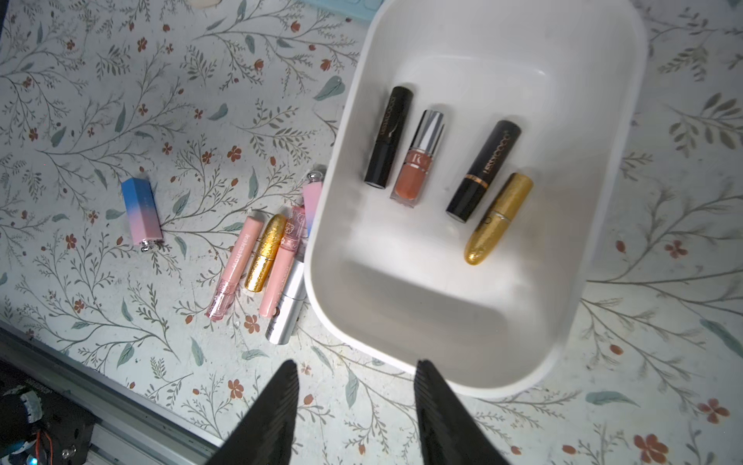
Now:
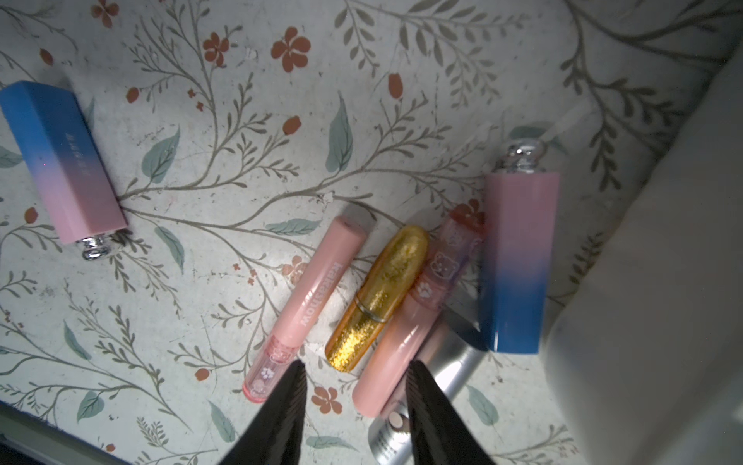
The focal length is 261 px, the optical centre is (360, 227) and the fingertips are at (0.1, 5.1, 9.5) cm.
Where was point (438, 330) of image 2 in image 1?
[292, 260]
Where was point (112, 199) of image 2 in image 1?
[157, 226]
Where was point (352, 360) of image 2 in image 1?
[257, 285]
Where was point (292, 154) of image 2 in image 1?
[235, 194]
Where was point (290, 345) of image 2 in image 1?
[229, 283]
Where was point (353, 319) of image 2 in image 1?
[257, 263]
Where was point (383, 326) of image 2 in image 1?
[271, 264]
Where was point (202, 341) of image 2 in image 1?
[191, 297]
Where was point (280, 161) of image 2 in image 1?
[230, 197]
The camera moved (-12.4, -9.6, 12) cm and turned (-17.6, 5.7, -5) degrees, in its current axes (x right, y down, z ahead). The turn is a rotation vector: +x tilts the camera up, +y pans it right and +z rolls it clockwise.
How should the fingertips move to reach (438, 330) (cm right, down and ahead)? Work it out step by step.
In image 1: (292, 260)
Lens distortion: small
Without the rotation = (292, 260) rotated by (17.6, -5.7, 5) degrees = (263, 171)
Parallax in x = 263 − 438 = -175 px
Pixels from centre = 263 − 360 = -97 px
Depth = (focal length × move right − pixels from centre × move ahead) / parallax = (261 × (-12.4) − (-97) × 12) / (-175) = (-3236.4 − (-1164)) / (-175) = -2072.4 / (-175) = 11.8 cm
Right of the camera ≈ 3.6 cm
Down from the camera ≈ 4.4 cm
From the fingertips = (right, down, depth) − fingertips = (3.6, 4.4, 11.8) − (0.1, 5.1, 9.5) = (3.5, -0.7, 2.3) cm
Would the fingertips close on that exact spot? no
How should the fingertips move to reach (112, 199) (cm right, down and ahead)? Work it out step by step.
In image 1: (157, 226)
Lens distortion: small
Without the rotation = (157, 226) rotated by (17.6, -5.7, 5) degrees = (101, 117)
Parallax in y = 117 − 199 = -82 px
Pixels from centre = 117 − 227 = -110 px
Depth = (focal length × move down − pixels from centre × move ahead) / parallax = (261 × (-9.6) − (-110) × 12) / (-82) = (-2505.6 − (-1320)) / (-82) = -1185.6 / (-82) = 14.5 cm
Right of the camera ≈ -13.8 cm
Down from the camera ≈ -1.4 cm
From the fingertips = (right, down, depth) − fingertips = (-13.8, -1.4, 14.5) − (0.1, 5.1, 9.5) = (-13.9, -6.5, 5.0) cm
Would the fingertips close on that exact spot? no
